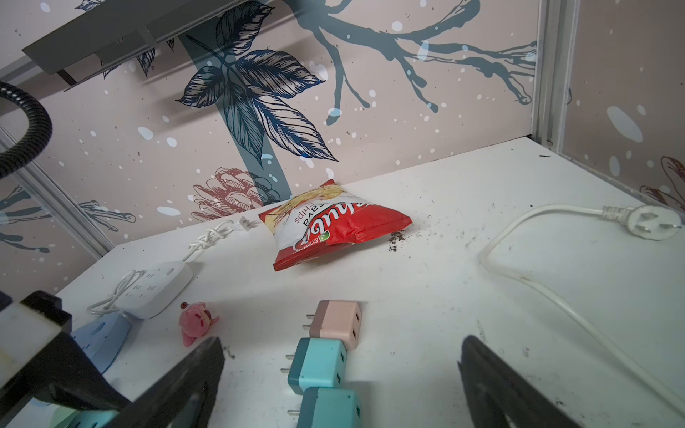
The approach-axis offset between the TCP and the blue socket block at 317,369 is 2.7 inches.
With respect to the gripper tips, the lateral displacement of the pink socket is 0.1 inches to the left.
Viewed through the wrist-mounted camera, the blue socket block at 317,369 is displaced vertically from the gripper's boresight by 5.0 inches down.
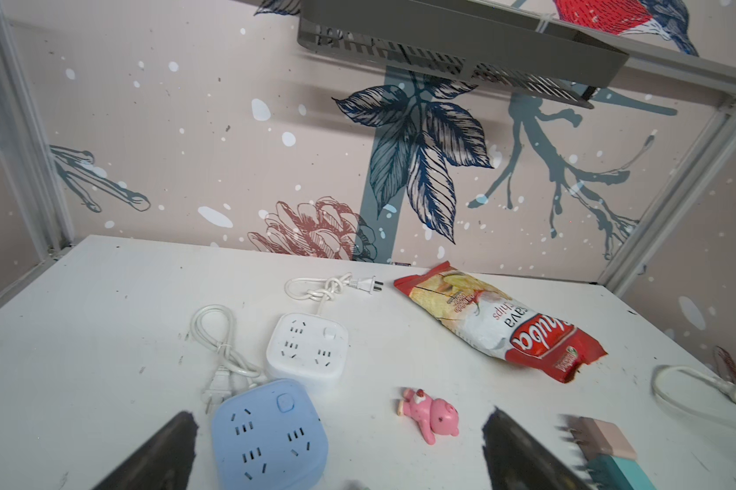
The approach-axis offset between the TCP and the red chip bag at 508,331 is 11.1 inches.
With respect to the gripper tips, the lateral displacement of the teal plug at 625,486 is 11.6 inches to the right.
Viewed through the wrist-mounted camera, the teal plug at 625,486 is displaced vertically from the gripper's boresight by 9.6 inches down.
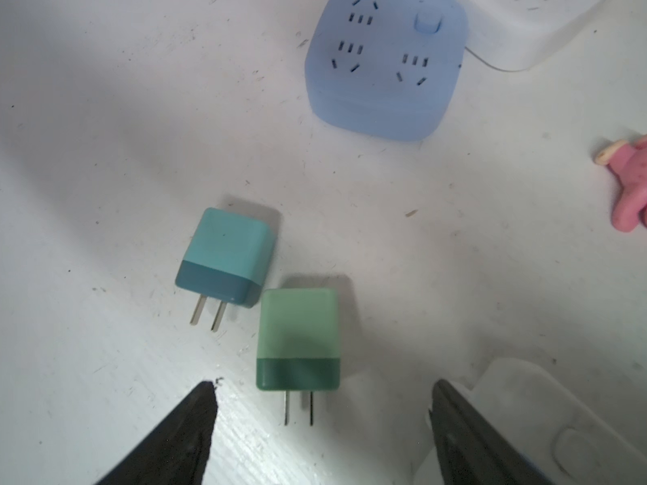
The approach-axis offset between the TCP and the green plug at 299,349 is 1.3 inches.
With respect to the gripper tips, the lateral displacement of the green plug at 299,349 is 0.4 inches to the left.
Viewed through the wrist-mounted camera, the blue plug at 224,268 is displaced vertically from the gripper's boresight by 0.4 inches up.
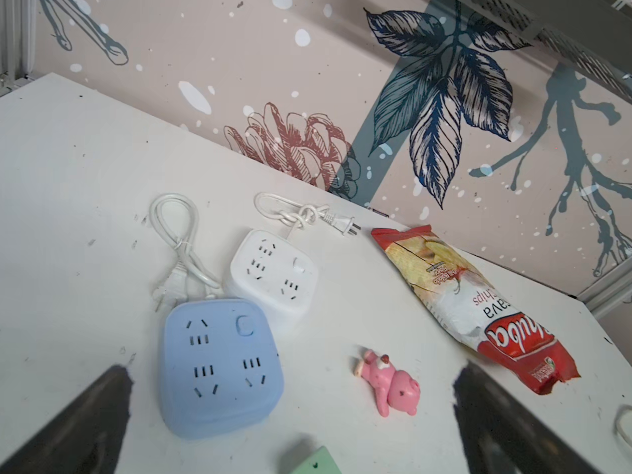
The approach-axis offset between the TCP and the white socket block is 9.3 inches.
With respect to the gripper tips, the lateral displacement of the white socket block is 0.6 inches to the left.
